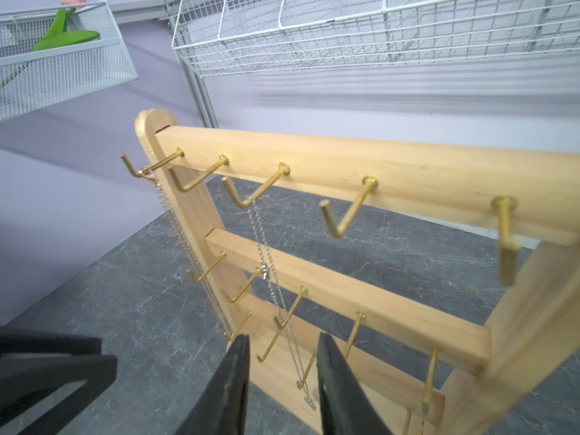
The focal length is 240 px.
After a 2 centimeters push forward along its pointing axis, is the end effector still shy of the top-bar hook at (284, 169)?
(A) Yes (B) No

A

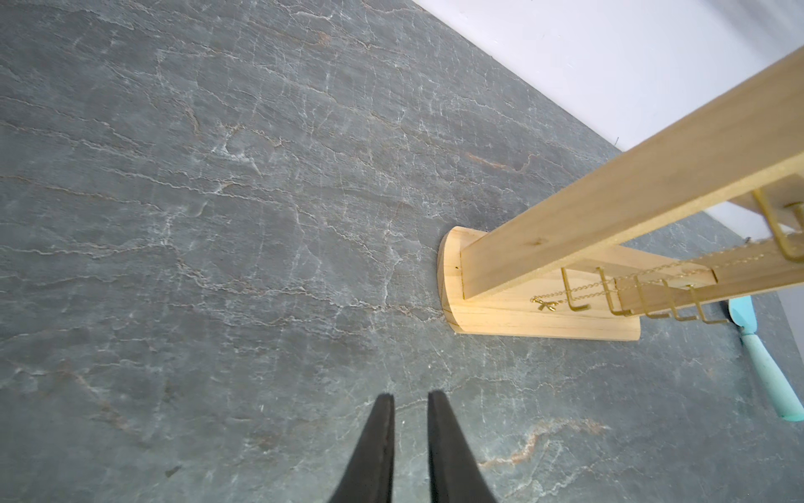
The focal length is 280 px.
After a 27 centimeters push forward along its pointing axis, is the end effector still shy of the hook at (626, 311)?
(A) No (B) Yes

A

